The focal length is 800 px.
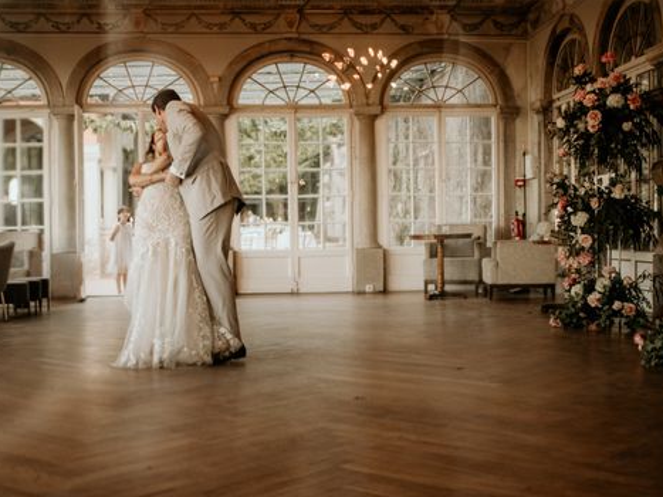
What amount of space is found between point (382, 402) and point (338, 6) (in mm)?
6912

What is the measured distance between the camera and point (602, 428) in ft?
8.56

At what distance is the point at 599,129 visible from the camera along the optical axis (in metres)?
5.74

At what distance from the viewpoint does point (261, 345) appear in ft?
15.8

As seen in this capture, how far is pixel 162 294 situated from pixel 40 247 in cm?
518

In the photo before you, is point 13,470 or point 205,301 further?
point 205,301

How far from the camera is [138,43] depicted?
30.2 ft

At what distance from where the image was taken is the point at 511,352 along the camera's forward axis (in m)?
4.48

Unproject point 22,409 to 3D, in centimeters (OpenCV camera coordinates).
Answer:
(-117, 61, 298)

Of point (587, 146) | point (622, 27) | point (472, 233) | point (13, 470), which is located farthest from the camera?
point (472, 233)

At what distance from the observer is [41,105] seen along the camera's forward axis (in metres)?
9.17

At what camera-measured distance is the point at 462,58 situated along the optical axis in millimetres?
9712

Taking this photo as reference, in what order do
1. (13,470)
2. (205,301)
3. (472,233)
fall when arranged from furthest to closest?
(472,233), (205,301), (13,470)

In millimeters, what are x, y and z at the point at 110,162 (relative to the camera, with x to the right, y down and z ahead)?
(-3977, -1541, 14348)

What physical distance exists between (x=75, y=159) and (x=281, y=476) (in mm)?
7734

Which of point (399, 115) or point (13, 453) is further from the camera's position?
point (399, 115)

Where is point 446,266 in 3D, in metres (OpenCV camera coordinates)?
(1.26, 0.20, 8.85)

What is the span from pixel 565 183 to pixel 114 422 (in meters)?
4.14

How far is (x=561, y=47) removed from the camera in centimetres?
855

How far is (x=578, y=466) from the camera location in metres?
2.13

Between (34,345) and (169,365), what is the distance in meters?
1.44

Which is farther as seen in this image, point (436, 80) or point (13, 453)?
point (436, 80)

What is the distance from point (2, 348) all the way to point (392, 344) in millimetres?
2337
